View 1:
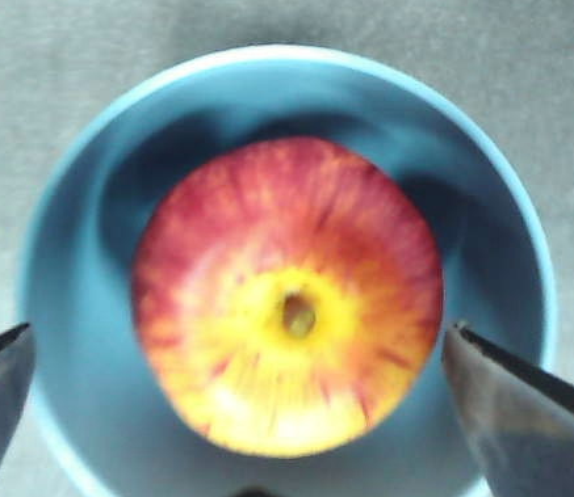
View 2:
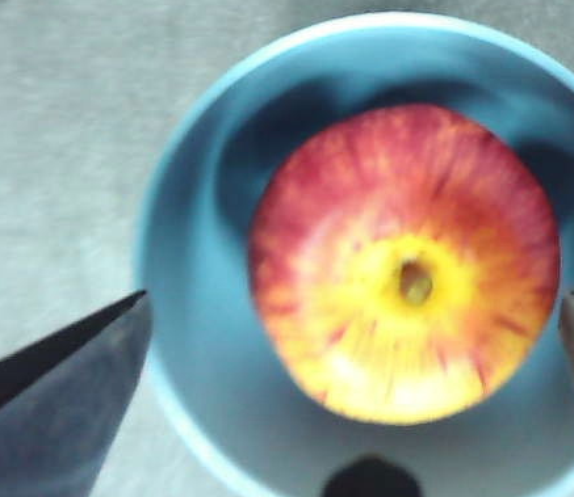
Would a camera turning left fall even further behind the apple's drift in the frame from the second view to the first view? no
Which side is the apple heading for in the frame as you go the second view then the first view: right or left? left
